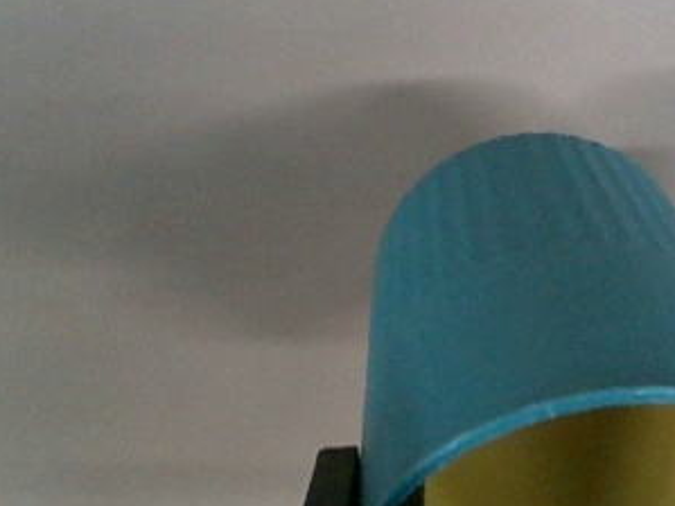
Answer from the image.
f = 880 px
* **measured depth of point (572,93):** 27.1 centimeters
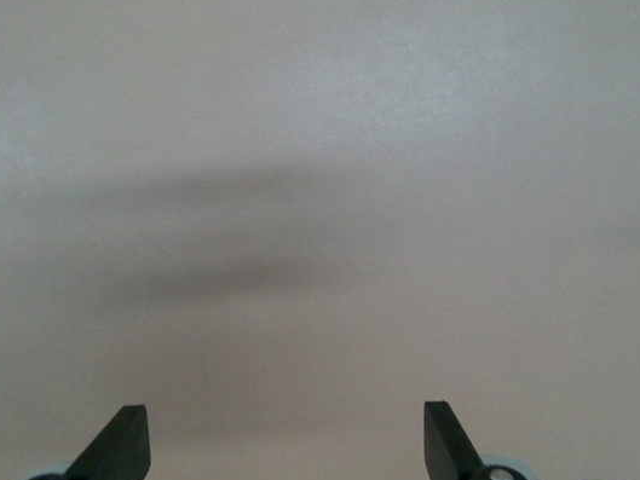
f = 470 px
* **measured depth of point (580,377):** 55.8 centimeters
